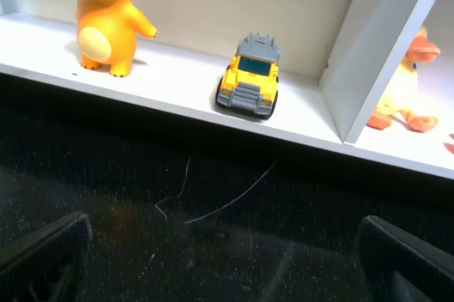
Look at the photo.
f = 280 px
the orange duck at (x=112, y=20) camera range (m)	0.290
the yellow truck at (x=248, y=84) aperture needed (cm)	5.2
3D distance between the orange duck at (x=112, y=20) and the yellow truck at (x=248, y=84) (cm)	15.8
